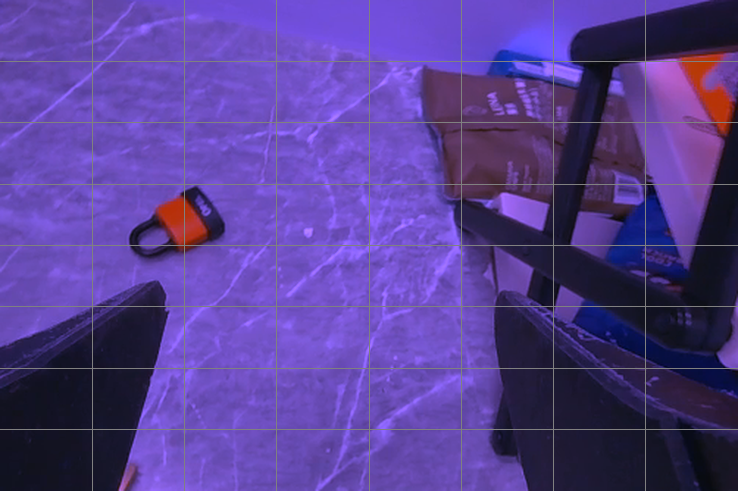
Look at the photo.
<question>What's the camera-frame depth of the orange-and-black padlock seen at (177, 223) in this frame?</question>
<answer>464 mm</answer>
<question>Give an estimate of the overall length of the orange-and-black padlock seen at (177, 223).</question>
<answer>72 mm</answer>
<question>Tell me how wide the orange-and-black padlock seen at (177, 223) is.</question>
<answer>45 mm</answer>
